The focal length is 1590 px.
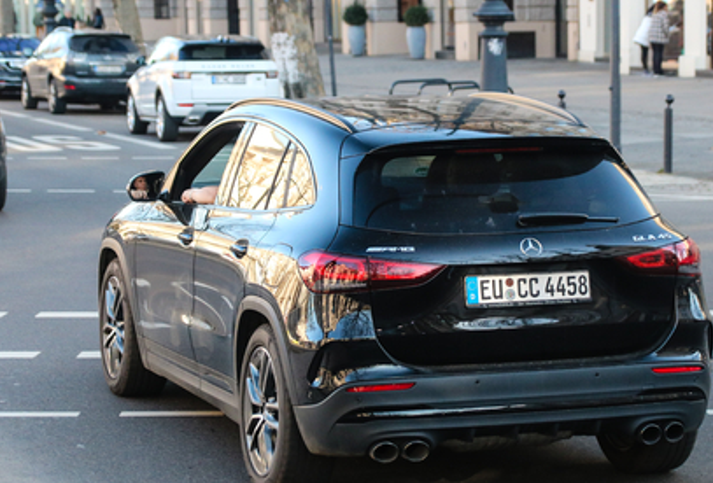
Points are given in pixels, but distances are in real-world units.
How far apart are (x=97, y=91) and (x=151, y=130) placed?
303cm

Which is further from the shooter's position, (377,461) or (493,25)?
(493,25)

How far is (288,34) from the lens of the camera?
2889cm

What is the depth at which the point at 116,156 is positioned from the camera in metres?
22.3

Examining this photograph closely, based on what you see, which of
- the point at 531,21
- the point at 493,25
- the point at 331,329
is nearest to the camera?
the point at 331,329

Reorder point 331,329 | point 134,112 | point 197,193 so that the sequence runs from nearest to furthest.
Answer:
1. point 331,329
2. point 197,193
3. point 134,112

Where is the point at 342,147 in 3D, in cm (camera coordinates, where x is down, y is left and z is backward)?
(-35, 5, -595)

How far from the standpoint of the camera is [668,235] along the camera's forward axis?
592 cm

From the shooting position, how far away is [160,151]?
910 inches

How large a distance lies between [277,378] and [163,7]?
241ft

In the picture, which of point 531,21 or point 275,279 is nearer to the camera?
point 275,279

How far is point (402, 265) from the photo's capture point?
557cm

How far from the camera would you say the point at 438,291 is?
5.58 metres

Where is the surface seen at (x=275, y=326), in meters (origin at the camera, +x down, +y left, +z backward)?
(0.31, 0.29, -5.82)

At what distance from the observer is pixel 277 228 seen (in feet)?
19.9

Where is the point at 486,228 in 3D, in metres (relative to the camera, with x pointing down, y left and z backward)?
(-0.05, -0.46, -5.70)

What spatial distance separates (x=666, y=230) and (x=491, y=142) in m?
0.75

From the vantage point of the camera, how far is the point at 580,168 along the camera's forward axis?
5978 millimetres

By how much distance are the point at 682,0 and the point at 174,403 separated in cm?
3070

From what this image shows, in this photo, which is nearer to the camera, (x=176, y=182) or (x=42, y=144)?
(x=176, y=182)

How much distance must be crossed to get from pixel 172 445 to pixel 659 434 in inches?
88.9

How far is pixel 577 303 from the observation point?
572cm

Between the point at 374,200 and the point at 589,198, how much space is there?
81 cm
